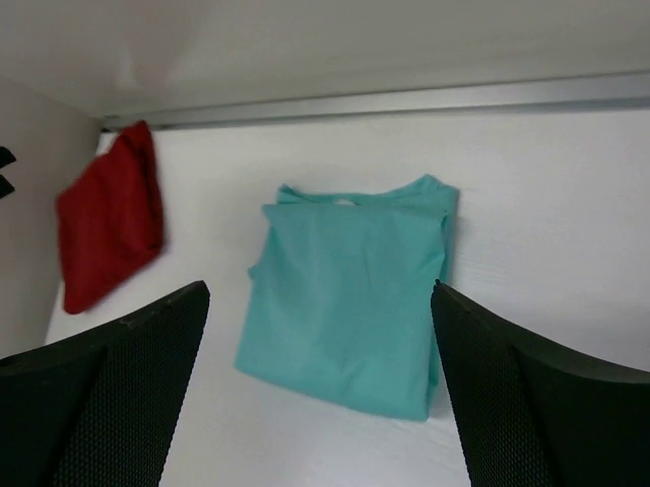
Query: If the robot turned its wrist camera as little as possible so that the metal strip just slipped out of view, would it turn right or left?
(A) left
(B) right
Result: (A) left
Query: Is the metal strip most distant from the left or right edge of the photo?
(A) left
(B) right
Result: (A) left
